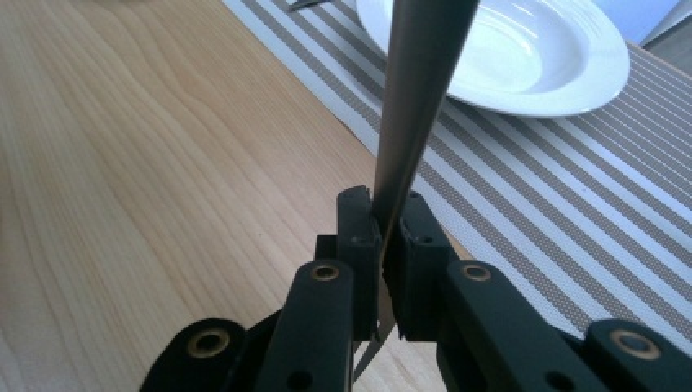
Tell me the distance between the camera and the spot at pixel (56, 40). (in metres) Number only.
0.258

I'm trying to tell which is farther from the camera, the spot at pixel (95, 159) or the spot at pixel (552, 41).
spot at pixel (552, 41)

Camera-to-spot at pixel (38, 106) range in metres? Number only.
0.225

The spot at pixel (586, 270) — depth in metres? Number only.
0.206

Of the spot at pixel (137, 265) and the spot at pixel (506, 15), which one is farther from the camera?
spot at pixel (506, 15)

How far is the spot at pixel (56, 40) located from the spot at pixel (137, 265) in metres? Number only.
0.199

